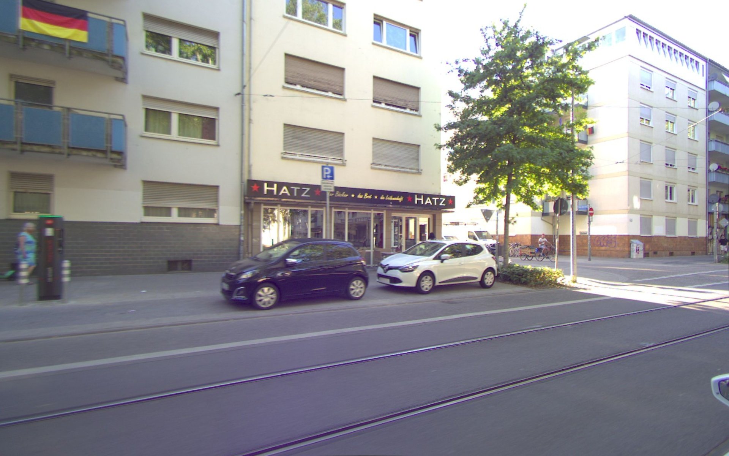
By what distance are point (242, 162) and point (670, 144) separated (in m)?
35.3

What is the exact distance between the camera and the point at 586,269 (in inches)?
678

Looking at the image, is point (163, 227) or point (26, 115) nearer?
point (26, 115)

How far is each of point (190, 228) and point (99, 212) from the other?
8.84 ft

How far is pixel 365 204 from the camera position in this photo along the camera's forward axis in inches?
646

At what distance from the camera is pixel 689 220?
110ft

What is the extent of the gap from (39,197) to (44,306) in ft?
19.5

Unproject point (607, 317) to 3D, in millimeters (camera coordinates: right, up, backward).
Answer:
(4531, -1565, -7059)

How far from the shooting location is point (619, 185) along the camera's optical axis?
2819 centimetres

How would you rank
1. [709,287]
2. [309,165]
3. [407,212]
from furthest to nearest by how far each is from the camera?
[407,212] > [309,165] > [709,287]

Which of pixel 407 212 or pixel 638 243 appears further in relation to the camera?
pixel 638 243

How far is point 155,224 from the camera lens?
12777mm

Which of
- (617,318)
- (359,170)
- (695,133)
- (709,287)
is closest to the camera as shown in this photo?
(617,318)

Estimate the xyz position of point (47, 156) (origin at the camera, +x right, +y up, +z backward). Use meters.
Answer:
(-9.75, 2.18, -11.41)

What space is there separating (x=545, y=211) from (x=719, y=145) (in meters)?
19.3

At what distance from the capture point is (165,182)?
13079mm

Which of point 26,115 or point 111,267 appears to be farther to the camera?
point 111,267

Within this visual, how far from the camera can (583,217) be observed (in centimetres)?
3055

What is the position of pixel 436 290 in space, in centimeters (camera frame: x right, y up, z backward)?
(197, -163, -1070)

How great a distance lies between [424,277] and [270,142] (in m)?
8.31

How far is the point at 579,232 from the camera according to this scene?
3074cm

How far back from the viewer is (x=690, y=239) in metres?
33.4

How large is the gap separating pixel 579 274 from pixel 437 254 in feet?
26.7
